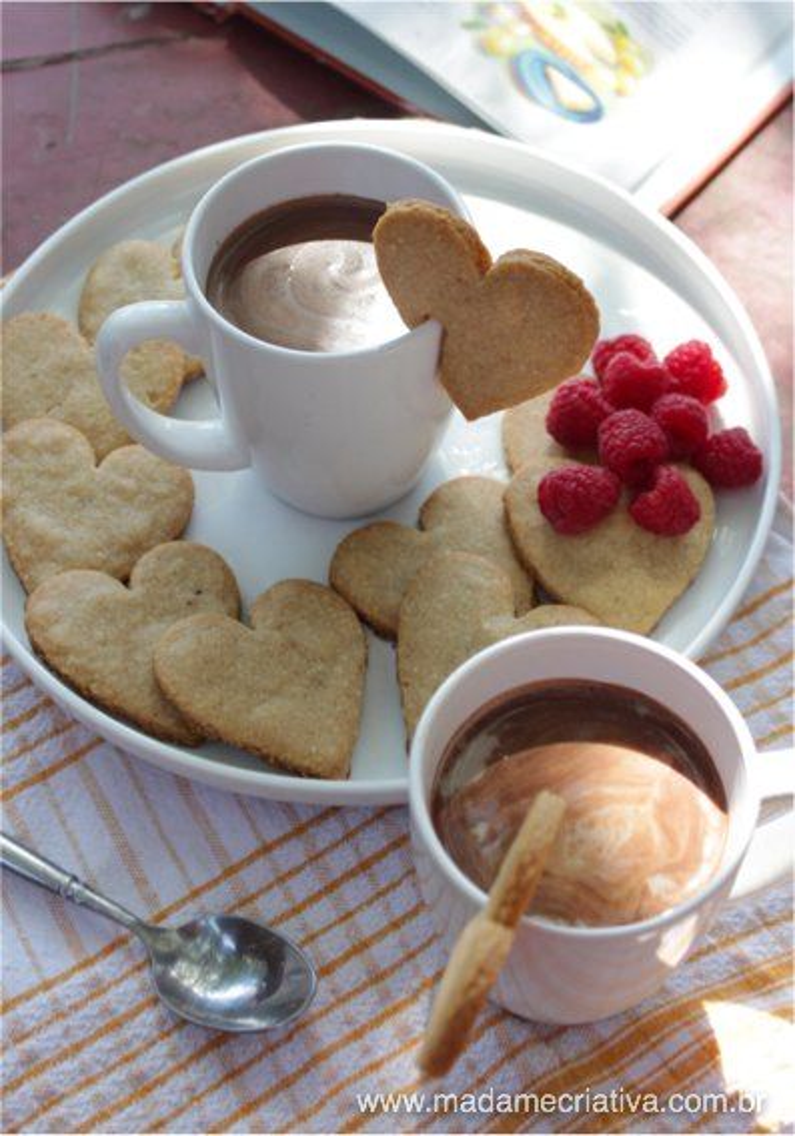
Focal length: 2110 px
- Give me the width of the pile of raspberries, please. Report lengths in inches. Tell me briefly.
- My estimate is 2.5 inches.
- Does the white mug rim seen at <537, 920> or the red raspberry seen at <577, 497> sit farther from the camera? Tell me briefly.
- I'd go with the red raspberry.
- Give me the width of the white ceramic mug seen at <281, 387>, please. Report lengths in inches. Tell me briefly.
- Probably around 3.6 inches.
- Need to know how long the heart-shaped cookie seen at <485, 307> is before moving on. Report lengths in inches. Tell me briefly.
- My estimate is 2.5 inches.
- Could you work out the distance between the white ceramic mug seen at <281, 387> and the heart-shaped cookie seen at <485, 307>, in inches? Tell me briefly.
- I get 2.2 inches.
